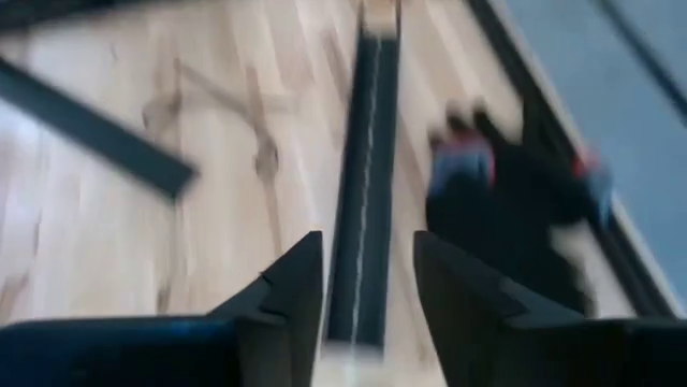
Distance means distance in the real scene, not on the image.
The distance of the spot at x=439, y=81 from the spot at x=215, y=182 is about 0.30 m.
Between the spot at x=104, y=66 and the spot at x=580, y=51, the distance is 1.68 m.
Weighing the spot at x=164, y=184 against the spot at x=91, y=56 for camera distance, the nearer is the spot at x=164, y=184.
